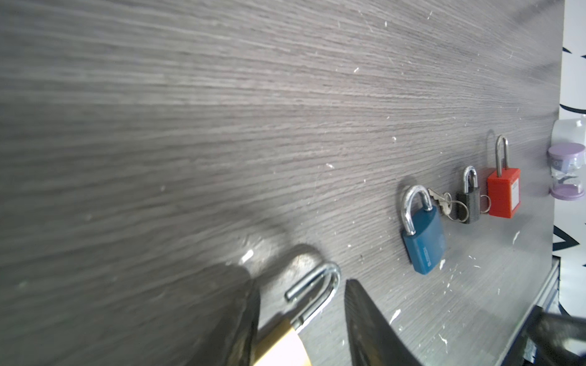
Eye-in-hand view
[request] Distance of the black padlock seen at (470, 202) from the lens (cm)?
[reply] ~19.3 cm.
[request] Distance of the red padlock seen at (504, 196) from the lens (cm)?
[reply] ~22.8 cm.
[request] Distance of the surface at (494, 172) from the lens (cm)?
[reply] ~24.5 cm.
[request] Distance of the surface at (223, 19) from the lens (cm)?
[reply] ~8.3 cm.
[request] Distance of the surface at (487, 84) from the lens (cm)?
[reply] ~22.0 cm.
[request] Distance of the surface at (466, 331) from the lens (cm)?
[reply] ~23.5 cm.
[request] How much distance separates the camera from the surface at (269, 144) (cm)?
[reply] ~9.8 cm.
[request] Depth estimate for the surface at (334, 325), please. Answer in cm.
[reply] ~12.9 cm.
